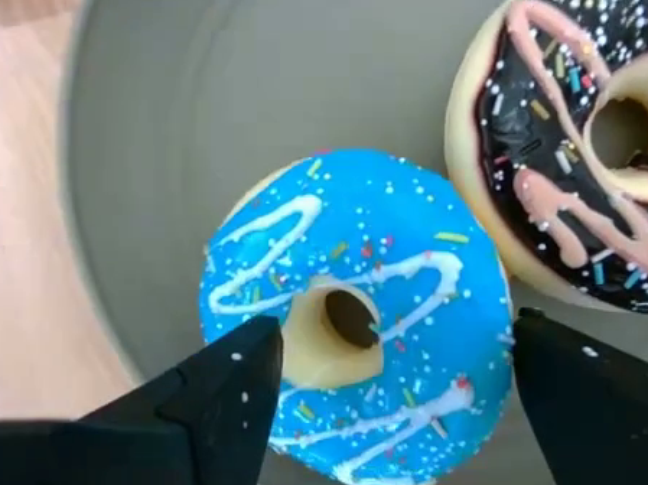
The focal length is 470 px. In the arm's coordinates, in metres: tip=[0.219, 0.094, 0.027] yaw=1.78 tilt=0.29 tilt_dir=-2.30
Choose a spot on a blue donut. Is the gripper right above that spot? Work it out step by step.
Blue donut: at (352, 324)
Where the gripper would land: (396, 325)
Error right in the image ~ -0.011 m
Error up in the image ~ -0.002 m
Image right, in the arm's axes = (cos(yaw), sin(yaw)) = (cos(1.78), sin(1.78)) = (-0.208, 0.978)
Image up, in the arm's axes = (-sin(yaw), cos(yaw)) = (-0.978, -0.208)
Move = error right * image right + error up * image up = -0.011 * (-0.208, 0.978) + (-0.002) * (-0.978, -0.208) = (0.004, -0.010) m
Goal = tip + move = (0.219, 0.094) + (0.004, -0.010) = (0.223, 0.084) m
Length of the move = sqrt(0.004**2 + (-0.010)**2) = 0.011 m
Lined up (within 0.02 m)? 0.011 < 0.02, so yes
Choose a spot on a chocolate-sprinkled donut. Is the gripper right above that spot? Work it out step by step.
Chocolate-sprinkled donut: at (631, 134)
Where the gripper would land: (396, 325)
Error right in the image ~ 0.055 m
Error up in the image ~ 0.044 m
Image right, in the arm's axes = (cos(yaw), sin(yaw)) = (cos(1.78), sin(1.78)) = (-0.208, 0.978)
Image up, in the arm's axes = (-sin(yaw), cos(yaw)) = (-0.978, -0.208)
Move = error right * image right + error up * image up = 0.055 * (-0.208, 0.978) + 0.044 * (-0.978, -0.208) = (-0.054, 0.045) m
Goal = tip + move = (0.219, 0.094) + (-0.054, 0.045) = (0.165, 0.139) m
Length of the move = sqrt((-0.054)**2 + 0.045**2) = 0.070 m
Lined up (within 0.02 m)? 0.070 >= 0.02, so no
